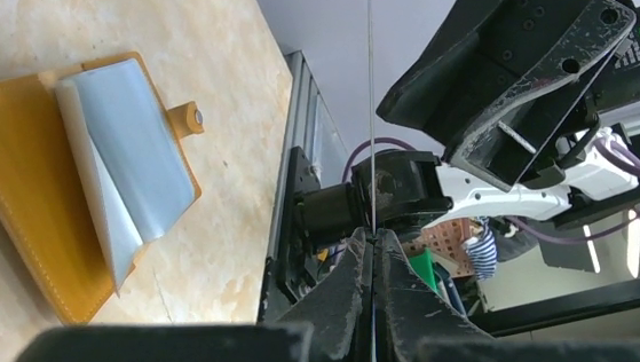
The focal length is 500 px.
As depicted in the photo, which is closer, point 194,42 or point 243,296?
point 243,296

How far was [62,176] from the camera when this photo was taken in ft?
0.76

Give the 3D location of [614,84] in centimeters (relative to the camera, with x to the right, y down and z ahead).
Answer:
(18.2, -6.0, 28.6)

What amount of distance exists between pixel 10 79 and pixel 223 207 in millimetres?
197

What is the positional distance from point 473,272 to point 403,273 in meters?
0.90

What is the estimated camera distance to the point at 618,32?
20.6cm

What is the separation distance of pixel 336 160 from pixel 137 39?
1.556 feet

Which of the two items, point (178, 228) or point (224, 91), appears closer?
point (178, 228)

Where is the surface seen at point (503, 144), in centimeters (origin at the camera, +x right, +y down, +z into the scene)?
(8.9, -1.7, 23.1)

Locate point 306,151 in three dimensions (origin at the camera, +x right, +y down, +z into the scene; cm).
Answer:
(-1.6, -3.8, 64.5)

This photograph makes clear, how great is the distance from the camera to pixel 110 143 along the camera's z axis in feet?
0.88

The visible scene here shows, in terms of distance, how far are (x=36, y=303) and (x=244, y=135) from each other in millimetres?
276

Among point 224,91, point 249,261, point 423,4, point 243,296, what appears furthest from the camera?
point 423,4

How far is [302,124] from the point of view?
2.174 feet

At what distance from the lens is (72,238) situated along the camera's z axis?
0.742 feet

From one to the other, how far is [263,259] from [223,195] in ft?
0.24

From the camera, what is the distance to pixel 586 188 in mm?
502

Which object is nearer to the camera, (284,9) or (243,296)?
(243,296)

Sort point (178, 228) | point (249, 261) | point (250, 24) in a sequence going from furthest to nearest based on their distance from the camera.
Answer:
point (250, 24), point (249, 261), point (178, 228)

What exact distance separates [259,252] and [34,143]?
9.54 inches

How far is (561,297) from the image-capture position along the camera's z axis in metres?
4.14

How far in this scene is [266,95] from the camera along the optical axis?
1.832ft

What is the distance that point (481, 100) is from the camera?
23.4 cm
